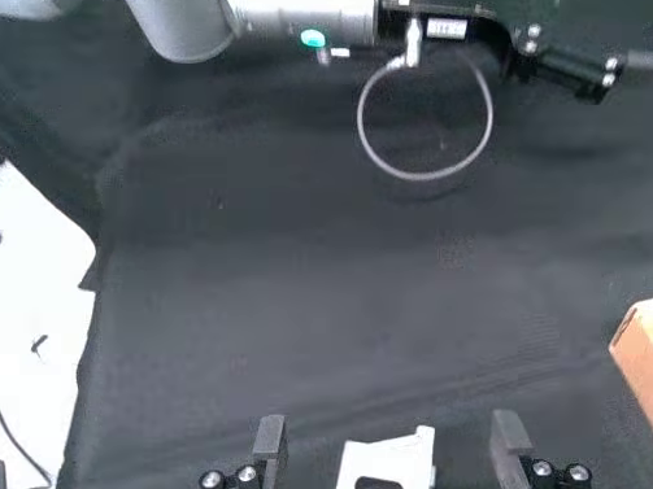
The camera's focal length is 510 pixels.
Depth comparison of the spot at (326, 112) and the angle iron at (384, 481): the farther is the spot at (326, 112).
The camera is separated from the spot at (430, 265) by 30.1 cm.
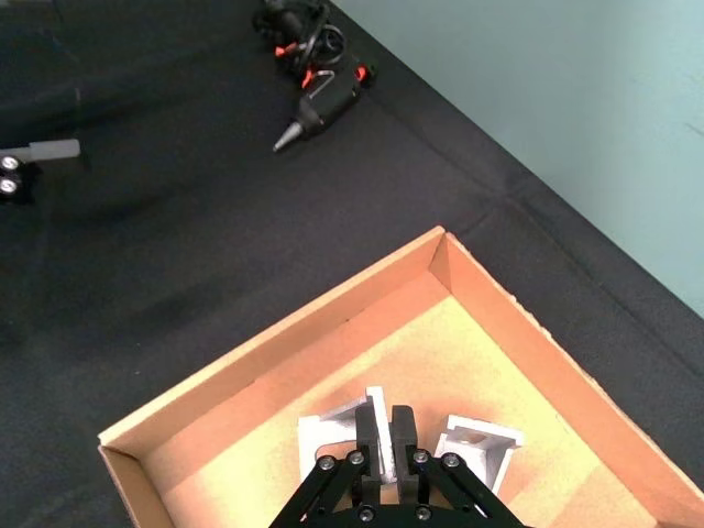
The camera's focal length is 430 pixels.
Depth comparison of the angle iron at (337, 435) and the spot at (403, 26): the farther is the spot at (403, 26).
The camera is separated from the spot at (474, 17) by 62.6 cm.
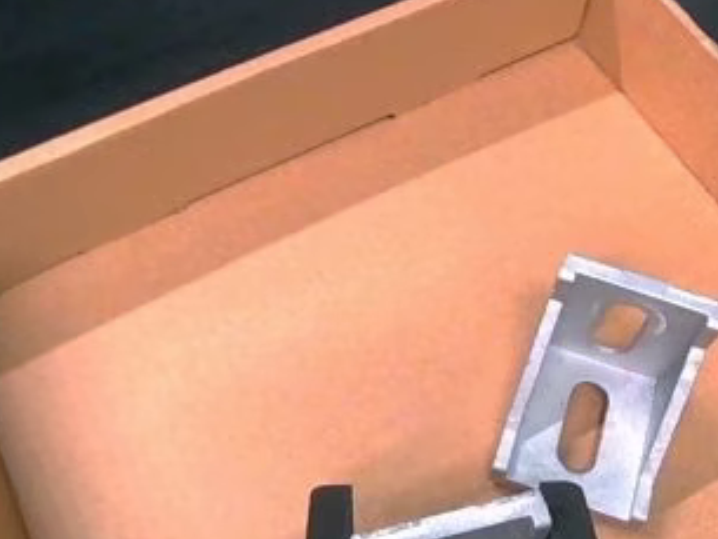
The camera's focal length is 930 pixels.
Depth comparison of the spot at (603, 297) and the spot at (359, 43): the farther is the spot at (359, 43).
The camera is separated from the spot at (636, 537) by 21.3 cm.
